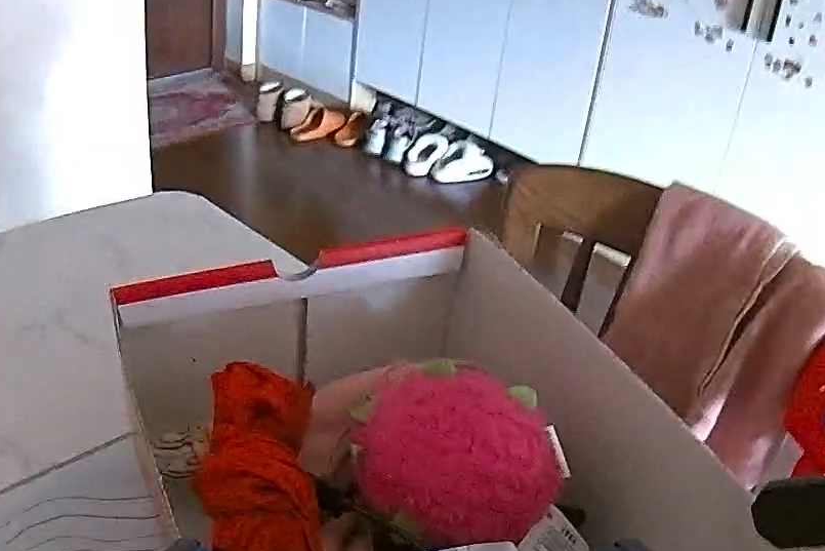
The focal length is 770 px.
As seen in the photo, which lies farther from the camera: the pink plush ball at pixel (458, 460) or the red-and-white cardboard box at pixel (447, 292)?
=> the red-and-white cardboard box
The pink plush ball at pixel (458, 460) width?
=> about 8.7 cm
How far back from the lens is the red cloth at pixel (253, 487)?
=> about 29.3 cm
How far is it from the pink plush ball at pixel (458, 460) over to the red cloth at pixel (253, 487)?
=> about 8.3 cm
